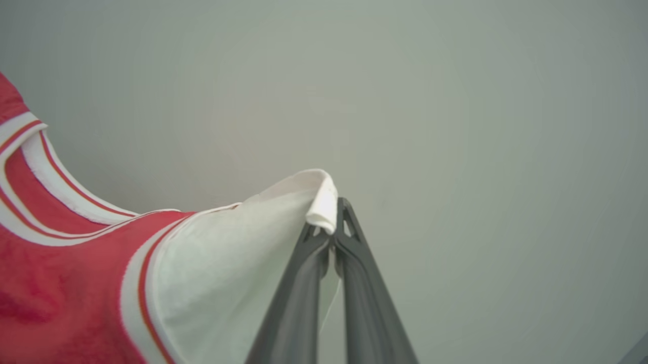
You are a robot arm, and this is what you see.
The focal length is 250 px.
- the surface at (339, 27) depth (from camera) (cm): 29.9
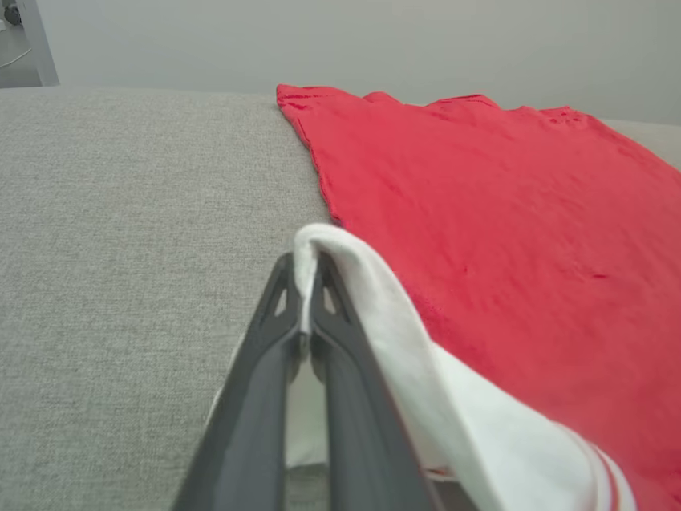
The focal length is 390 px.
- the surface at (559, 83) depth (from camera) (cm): 69.0
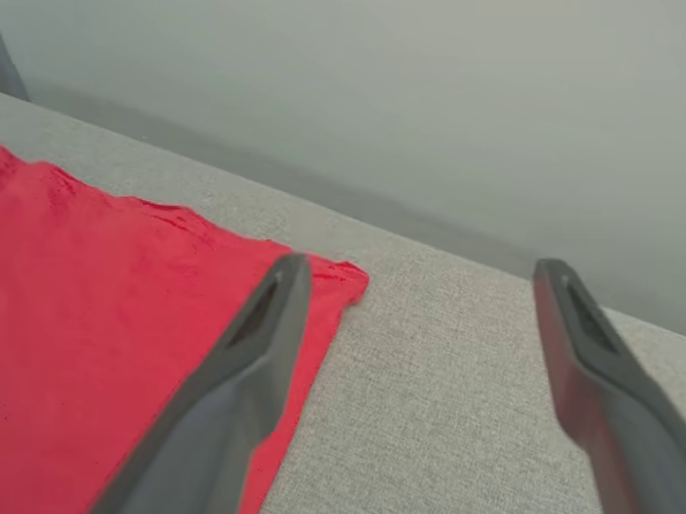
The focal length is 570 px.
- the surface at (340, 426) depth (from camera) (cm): 31.5
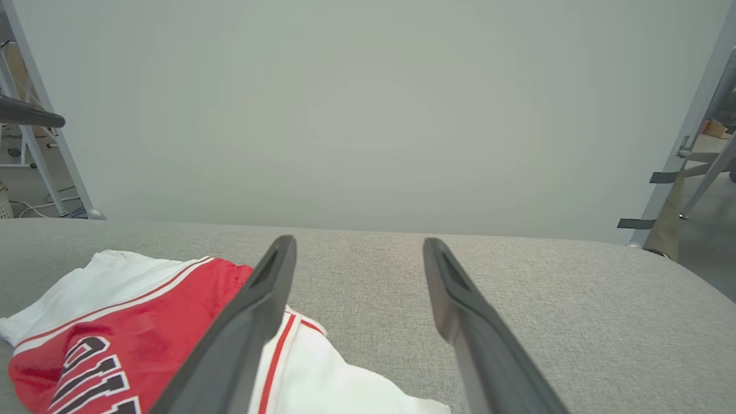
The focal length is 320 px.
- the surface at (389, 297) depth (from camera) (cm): 29.4
